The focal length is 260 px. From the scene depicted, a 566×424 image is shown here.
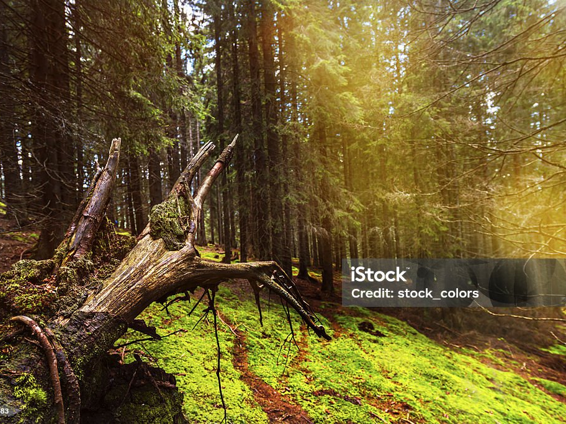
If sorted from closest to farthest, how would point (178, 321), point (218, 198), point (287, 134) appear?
point (178, 321)
point (287, 134)
point (218, 198)

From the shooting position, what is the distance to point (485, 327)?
9.61 meters

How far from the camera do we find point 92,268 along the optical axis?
4.97ft

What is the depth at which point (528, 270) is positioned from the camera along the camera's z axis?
9376 millimetres

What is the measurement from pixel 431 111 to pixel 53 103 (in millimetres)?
9716

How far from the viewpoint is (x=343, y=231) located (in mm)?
8361

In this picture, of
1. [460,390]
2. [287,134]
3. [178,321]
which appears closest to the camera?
[178,321]

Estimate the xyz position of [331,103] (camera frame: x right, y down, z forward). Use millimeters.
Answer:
(1433, -3260, 7850)

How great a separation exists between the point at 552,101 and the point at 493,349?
24.7ft

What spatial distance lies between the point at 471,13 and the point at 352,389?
39.5 ft

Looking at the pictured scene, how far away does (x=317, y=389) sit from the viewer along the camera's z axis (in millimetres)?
3785

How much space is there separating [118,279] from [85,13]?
222 inches

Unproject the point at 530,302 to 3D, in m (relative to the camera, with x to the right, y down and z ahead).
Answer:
(9.07, 3.30, 9.70)

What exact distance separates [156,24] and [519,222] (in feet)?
26.7

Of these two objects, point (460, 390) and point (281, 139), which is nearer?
point (460, 390)

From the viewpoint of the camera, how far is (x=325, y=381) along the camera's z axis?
4068mm

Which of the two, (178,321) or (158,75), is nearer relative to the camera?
(178,321)

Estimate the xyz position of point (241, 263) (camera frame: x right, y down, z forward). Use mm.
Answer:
(-260, 325, 1641)

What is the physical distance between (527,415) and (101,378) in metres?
6.70

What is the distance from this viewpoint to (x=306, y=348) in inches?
198

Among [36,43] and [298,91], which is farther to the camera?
[298,91]

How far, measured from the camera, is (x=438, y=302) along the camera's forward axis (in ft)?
32.8

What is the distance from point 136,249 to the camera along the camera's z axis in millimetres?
1640
